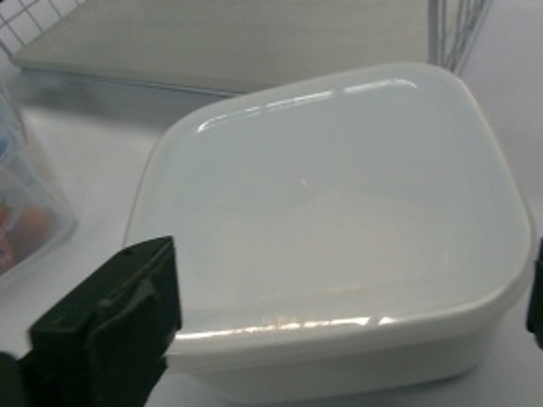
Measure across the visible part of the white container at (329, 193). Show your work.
Real size ~ 12.4 cm
Edge pixels: (296, 83), (364, 389)
Size in pixels = sqrt((364 - 296)**2 + (389 - 83)**2) = 313 px
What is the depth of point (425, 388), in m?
0.157
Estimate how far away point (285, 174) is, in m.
0.153
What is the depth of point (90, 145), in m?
0.296
